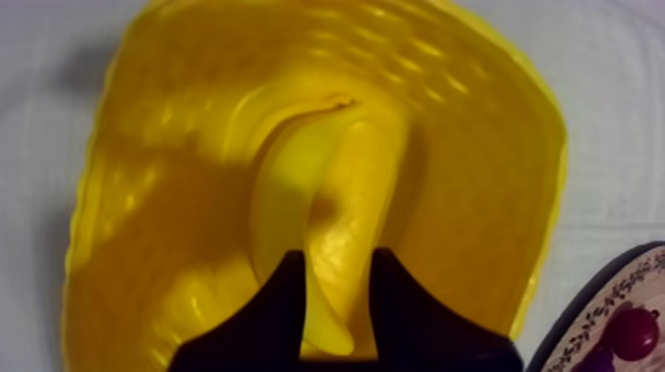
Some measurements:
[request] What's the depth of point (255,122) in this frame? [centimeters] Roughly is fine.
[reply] 22 centimeters
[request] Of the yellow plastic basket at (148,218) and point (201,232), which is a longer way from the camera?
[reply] point (201,232)
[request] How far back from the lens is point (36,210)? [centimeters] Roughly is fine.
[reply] 22 centimeters
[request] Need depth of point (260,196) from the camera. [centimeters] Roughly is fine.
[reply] 23 centimeters
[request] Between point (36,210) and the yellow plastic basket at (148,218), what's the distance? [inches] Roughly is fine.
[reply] 5 inches
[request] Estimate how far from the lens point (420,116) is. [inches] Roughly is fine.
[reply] 9 inches
